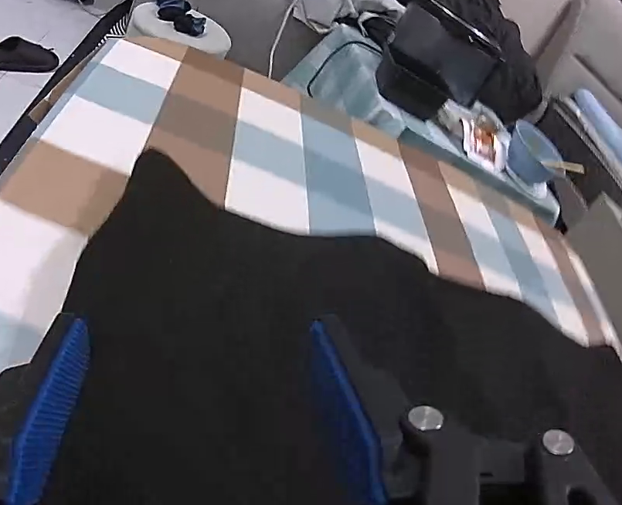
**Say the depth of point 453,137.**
I'd estimate 1.171 meters.

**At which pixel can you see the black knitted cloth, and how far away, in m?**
289,320, 0.317 meters

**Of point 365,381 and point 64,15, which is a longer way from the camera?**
Point 64,15, by depth.

